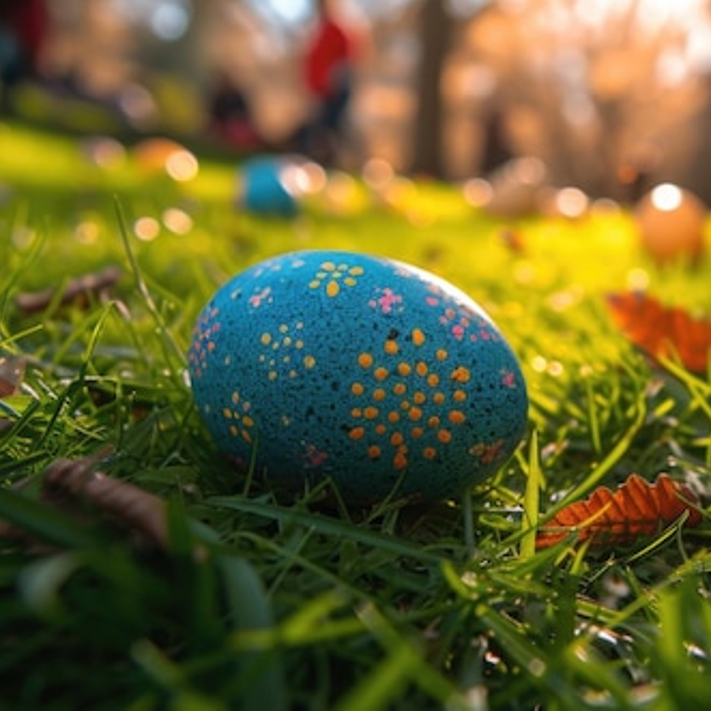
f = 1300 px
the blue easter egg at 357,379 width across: 41 millimeters.
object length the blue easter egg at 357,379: 60 millimeters.
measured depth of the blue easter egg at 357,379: 225 millimeters.
